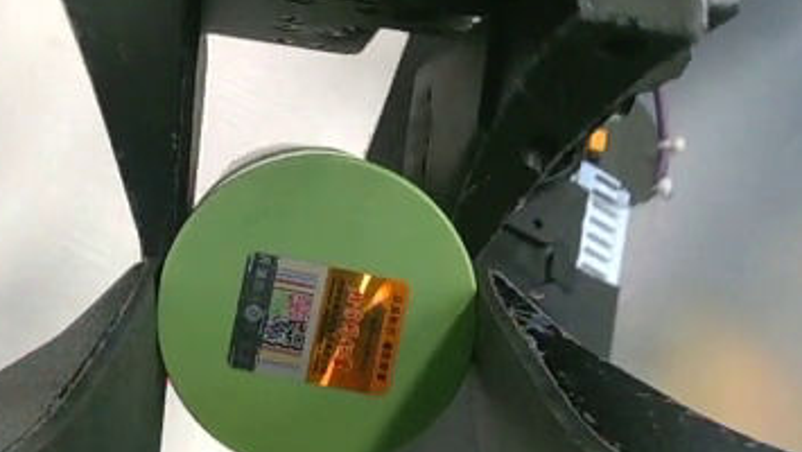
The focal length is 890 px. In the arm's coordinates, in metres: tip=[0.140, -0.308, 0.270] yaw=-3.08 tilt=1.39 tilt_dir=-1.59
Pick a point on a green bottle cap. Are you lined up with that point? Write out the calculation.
Green bottle cap: pixel (315, 294)
Going straight down, the gripper lands at: (322, 285)
Error right in the image ≈ -0.005 m
Error up in the image ≈ -0.006 m
Image right, in the arm's axes = (cos(yaw), sin(yaw)) = (cos(-3.08), sin(-3.08)) = (-0.998, -0.062)
Image up, in the arm's axes = (-sin(yaw), cos(yaw)) = (0.062, -0.998)
Move = error right · image right + error up · image up = -0.005 · (-0.998, -0.062) + (-0.006) · (0.062, -0.998) = (0.005, 0.006) m
Target = tip + move = (0.140, -0.308) + (0.005, 0.006) = (0.145, -0.302) m
Distance to move = √(0.005² + 0.006²) = 0.008 m
Lined up (within 0.02 m)? 0.008 < 0.02, so yes
